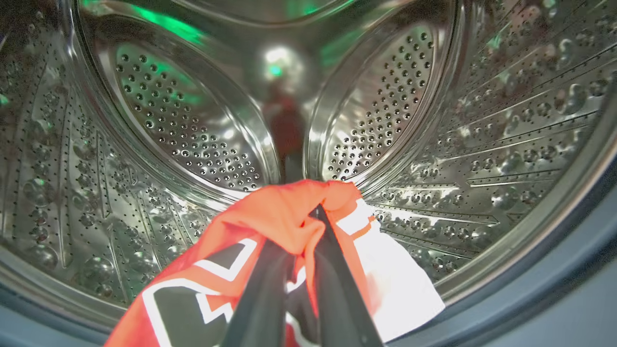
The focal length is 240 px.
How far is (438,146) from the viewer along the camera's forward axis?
32.7cm

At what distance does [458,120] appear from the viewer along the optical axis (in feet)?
1.006

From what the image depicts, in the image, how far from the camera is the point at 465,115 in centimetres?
29.8

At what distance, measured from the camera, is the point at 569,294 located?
120 mm

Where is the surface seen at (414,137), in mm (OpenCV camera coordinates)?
(159, -48, 354)

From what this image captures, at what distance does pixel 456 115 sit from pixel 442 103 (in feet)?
0.088

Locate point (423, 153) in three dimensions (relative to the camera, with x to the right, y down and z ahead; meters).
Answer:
(0.169, -0.023, 0.345)

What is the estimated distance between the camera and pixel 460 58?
0.969 feet

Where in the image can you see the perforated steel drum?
(183, 126)

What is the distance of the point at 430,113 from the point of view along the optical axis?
0.337 m

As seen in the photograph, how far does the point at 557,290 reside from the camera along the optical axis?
0.121 metres

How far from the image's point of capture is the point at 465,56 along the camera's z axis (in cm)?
29.1
